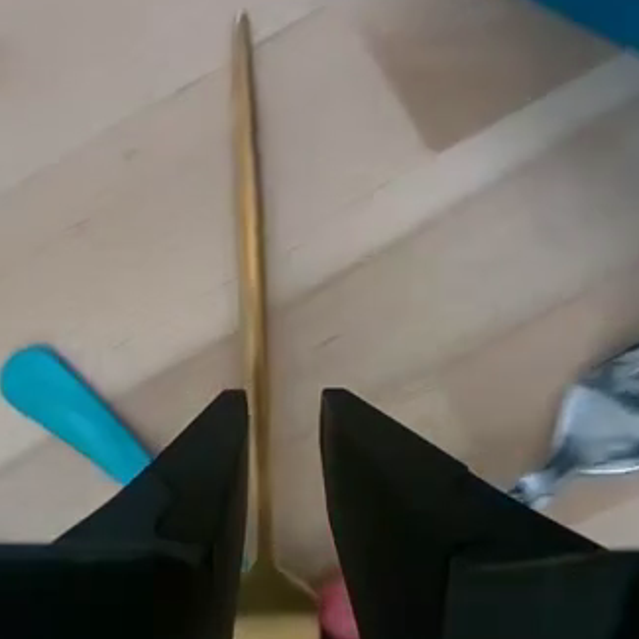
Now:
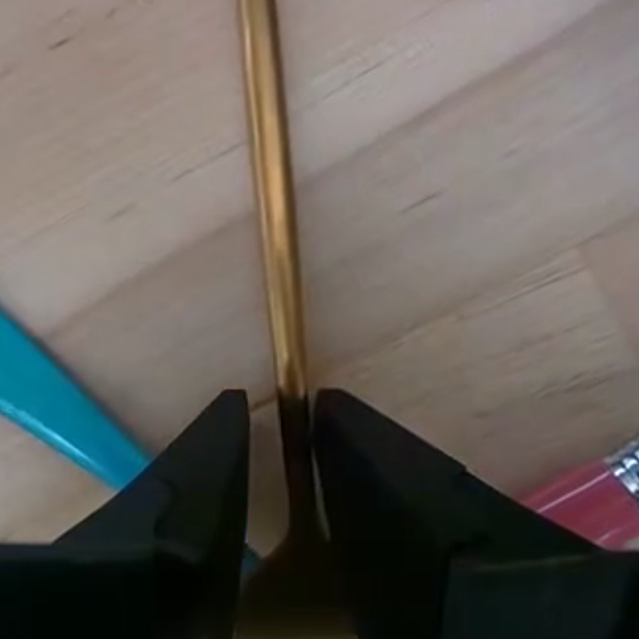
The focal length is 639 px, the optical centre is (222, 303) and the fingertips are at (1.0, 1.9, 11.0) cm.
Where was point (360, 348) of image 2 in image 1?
[297, 436]
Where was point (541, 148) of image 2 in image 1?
[421, 294]
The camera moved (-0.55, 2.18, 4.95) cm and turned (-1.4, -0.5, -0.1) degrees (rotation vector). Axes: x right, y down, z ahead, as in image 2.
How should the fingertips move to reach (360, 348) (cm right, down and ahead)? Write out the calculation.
Same point in image 1: (297, 436)
Lens distortion: small
Corrected for the turn = (297, 436) rotated by (1.4, 0.5, 0.1) degrees = (302, 420)
Shift in y = 420 - 348 = 72 px
Pixels from centre = 420 - 303 = 117 px
Depth = (focal length * move down - pixels from centre * move ahead) / shift = (639 * 2.18 - 117 * 4.95) / 72 = (1393.02 - 579.15) / 72 = 813.87 / 72 = 11.3 cm
Right of the camera = (x - centre x) * depth / focal length = (360 - 222) * 11.3 / 639 = 2.4 cm
Down from the camera = (y - centre y) * depth / focal length = (348 - 303) * 11.3 / 639 = 0.8 cm
From the fingertips = (right, down, depth) - fingertips = (2.4, 0.8, 11.3) - (1.0, 1.9, 11.0) = (1.4, -1.1, 0.3) cm
Between the fingers? maybe
